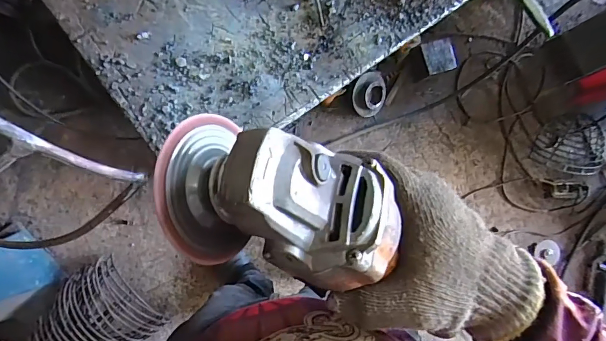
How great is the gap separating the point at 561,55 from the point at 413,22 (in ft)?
3.928

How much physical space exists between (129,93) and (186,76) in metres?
0.048

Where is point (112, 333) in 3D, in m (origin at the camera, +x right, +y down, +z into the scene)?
(-0.489, 0.418, 1.032)

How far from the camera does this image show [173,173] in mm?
209

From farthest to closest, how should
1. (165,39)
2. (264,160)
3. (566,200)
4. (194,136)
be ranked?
(566,200), (165,39), (194,136), (264,160)

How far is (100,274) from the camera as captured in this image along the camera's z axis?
1.072 m

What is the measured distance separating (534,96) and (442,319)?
1405 millimetres

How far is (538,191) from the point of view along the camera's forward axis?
1.328 metres

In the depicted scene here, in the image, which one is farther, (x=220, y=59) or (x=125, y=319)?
(x=125, y=319)

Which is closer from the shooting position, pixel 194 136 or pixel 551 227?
pixel 194 136

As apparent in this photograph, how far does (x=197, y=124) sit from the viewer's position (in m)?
0.224

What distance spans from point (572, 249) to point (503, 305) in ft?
4.512

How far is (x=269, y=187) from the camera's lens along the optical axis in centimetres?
19.2

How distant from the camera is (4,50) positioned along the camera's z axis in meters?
1.111

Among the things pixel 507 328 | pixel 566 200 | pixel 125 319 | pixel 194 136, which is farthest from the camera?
pixel 566 200

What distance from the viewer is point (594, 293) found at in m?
1.368

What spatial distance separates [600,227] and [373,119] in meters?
0.833

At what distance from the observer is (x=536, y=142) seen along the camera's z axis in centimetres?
135.0

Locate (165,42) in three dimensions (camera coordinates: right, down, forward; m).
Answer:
(-0.117, -0.109, 0.343)

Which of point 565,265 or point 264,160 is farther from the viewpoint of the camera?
point 565,265

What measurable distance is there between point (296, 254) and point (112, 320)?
1.021 meters

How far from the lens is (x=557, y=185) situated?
1.298 metres

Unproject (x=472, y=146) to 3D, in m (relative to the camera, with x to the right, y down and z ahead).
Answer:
(0.558, -0.080, 1.323)
